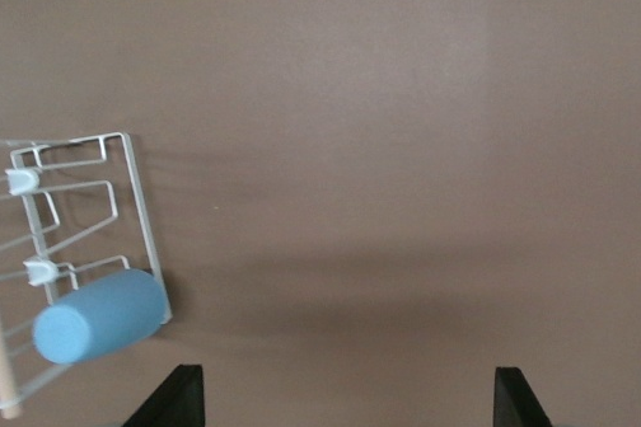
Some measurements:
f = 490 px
What would you say the width of the light-blue cup @ (115, 311) is? Give it in centimetres. Return JSON. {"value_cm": 7}
Please report the distance between the lens and the light-blue cup @ (115, 311). Give it in centimetres. Return JSON. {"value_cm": 46}
